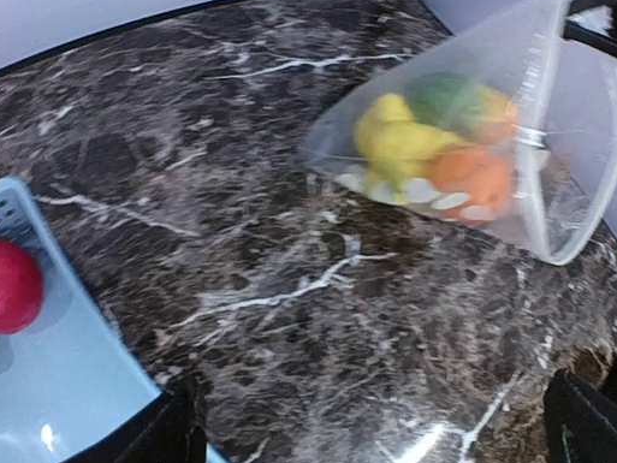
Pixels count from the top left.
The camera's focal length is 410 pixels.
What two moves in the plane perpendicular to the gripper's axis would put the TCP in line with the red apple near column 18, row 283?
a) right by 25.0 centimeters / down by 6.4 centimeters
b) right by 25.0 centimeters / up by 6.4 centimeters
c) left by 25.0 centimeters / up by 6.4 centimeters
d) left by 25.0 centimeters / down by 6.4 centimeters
d)

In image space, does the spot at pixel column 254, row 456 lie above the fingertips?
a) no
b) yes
a)

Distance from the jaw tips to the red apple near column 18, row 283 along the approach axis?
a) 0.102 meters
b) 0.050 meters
a)

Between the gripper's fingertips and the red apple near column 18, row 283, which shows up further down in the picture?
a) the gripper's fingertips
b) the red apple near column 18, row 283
a)

